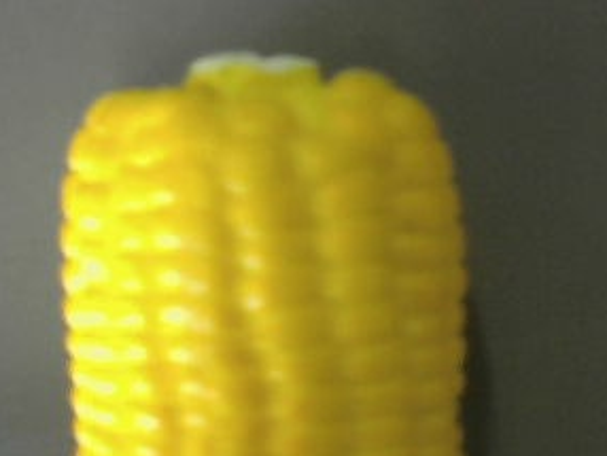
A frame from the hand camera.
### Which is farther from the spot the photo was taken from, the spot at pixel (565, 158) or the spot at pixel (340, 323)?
The spot at pixel (565, 158)

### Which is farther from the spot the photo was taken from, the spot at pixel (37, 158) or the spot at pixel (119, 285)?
The spot at pixel (37, 158)

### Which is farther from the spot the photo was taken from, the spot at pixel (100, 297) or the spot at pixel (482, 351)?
The spot at pixel (482, 351)

